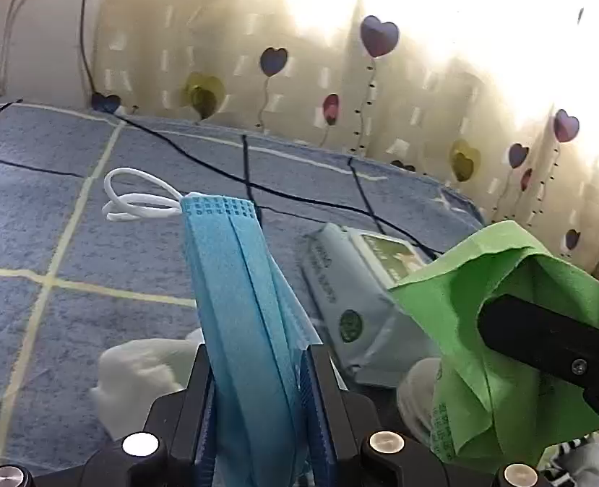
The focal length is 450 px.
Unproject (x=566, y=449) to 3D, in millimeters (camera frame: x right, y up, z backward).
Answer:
(213, -159, -275)

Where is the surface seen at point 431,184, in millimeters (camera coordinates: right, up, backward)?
(217, 96, -704)

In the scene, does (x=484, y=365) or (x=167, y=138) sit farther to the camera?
(x=167, y=138)

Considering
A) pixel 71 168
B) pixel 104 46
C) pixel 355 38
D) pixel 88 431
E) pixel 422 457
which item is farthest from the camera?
pixel 355 38

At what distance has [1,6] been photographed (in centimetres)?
49.4

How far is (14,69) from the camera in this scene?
558 millimetres

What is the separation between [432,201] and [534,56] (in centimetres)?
34.3

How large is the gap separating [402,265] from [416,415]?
0.139 meters

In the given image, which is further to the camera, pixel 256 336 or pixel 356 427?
pixel 256 336

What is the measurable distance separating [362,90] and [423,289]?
23.62 inches

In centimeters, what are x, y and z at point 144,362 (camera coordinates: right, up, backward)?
(-7.8, -6.1, -21.1)

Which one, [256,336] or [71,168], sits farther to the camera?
[71,168]

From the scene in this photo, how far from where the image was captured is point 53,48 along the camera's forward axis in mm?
553

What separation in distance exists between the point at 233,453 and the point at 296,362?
2.9 cm

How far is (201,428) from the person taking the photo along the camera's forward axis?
84mm

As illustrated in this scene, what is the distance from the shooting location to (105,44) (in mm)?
531

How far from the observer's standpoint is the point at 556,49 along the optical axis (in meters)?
0.647

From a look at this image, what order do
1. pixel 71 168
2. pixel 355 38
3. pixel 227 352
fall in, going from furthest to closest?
pixel 355 38 > pixel 71 168 > pixel 227 352

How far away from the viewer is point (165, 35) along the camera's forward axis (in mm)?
520

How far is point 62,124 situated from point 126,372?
0.408 m

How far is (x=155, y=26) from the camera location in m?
0.508

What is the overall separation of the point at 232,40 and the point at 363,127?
26.4cm

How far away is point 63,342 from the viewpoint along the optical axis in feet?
0.814
